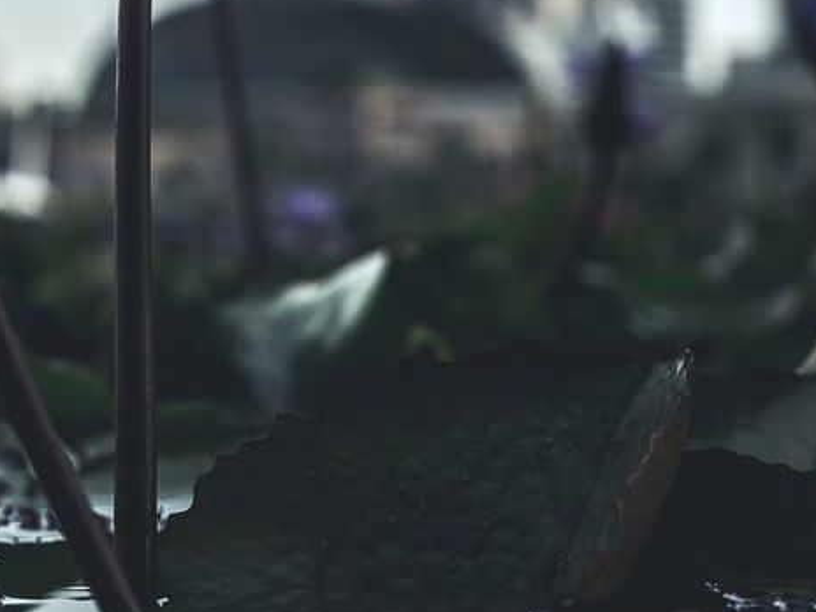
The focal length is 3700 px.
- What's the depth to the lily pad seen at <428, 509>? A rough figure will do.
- 940 mm
